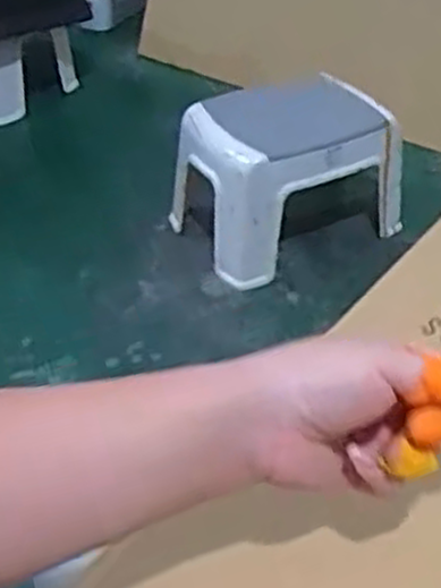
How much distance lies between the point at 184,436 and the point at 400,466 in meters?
0.10

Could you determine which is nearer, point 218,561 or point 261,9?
point 218,561

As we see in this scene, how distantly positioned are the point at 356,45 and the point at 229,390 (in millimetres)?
1375

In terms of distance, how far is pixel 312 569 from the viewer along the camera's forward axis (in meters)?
0.49

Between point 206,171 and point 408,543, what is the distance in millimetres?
805

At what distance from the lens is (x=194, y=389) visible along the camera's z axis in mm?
405

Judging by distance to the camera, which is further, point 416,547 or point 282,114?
point 282,114

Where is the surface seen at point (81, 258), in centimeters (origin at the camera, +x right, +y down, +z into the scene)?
(-19.4, -5.2, 126.2)

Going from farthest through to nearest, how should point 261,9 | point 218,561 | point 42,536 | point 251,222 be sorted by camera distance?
point 261,9
point 251,222
point 218,561
point 42,536

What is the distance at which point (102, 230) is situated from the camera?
131.2cm

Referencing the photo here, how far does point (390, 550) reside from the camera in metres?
0.49

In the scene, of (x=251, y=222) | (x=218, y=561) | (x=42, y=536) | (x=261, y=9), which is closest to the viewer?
(x=42, y=536)

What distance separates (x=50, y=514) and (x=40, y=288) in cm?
85.7

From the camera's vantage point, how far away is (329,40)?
166.5cm

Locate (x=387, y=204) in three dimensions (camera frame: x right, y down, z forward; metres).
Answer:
(0.264, -0.142, 1.387)

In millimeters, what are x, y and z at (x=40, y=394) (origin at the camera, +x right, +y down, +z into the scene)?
(-78, 43, 403)

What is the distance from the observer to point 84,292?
1.21 meters

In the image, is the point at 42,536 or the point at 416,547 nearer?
the point at 42,536

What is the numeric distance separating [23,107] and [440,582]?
1.25 meters

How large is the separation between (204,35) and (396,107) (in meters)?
0.41

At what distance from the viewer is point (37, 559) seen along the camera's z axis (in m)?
0.39

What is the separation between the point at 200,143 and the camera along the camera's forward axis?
1.24 metres

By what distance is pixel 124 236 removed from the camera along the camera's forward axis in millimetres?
1331
